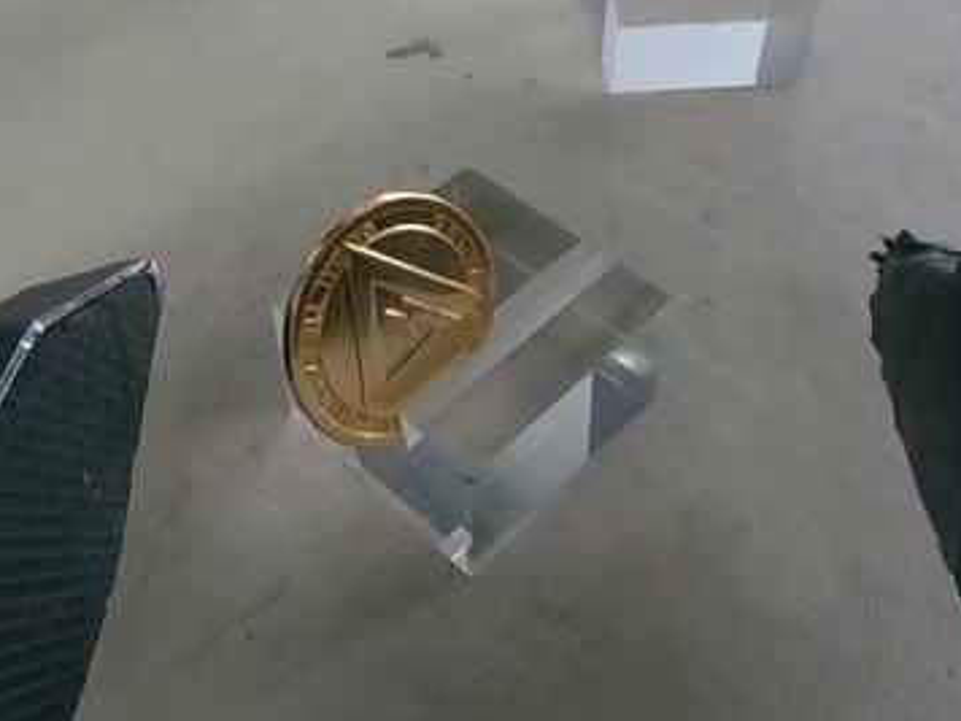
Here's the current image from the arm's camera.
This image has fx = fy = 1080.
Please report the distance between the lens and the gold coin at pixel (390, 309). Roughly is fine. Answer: 0.11 m
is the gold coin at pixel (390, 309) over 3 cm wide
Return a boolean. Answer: False
